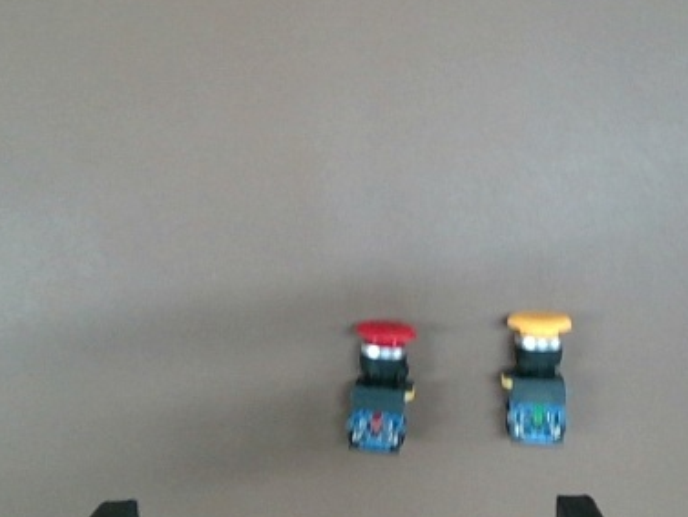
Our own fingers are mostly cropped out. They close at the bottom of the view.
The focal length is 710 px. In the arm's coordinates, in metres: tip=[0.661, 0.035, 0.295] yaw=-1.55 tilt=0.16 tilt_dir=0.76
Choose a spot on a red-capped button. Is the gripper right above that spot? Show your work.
Red-capped button: pixel (387, 333)
Going straight down, the gripper lands at: (422, 344)
Gap right in the picture ≈ -0.020 m
Gap up in the picture ≈ 0.009 m
Picture right, in the arm's axes = (cos(yaw), sin(yaw)) = (cos(-1.55), sin(-1.55)) = (0.021, -1.000)
Picture up, in the arm's axes = (-sin(yaw), cos(yaw)) = (1.000, 0.021)
Move = gap right × picture right + gap up × picture up = -0.020 × (0.021, -1.000) + 0.009 × (1.000, 0.021) = (0.009, 0.020) m
Goal = tip + move = (0.661, 0.035) + (0.009, 0.020) = (0.670, 0.055) m
Distance to move = √(0.009² + 0.020²) = 0.022 m
Lined up (within 0.02 m)? 0.022 ≥ 0.02, so no
